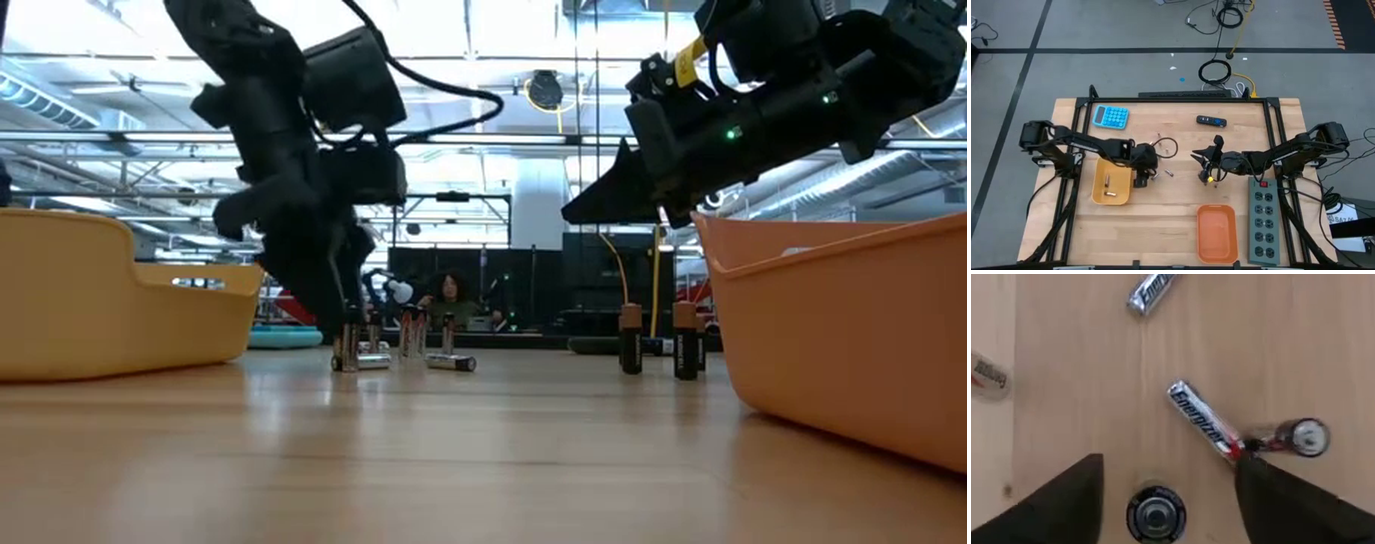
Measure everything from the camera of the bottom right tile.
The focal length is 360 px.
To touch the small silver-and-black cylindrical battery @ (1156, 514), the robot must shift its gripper 0.6 cm left, 2.1 cm down and 0.6 cm forward.
